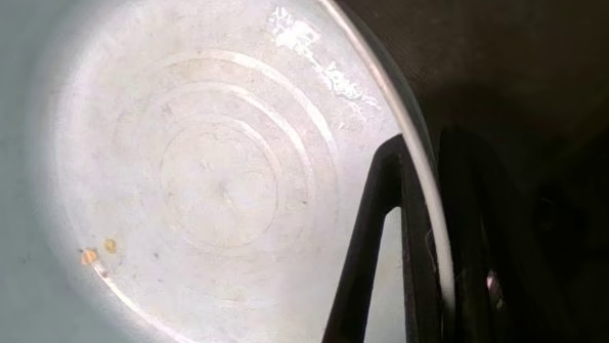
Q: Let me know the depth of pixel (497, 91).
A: 288 mm
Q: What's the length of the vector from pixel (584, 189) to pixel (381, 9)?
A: 124 mm
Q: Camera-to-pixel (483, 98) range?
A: 290 mm
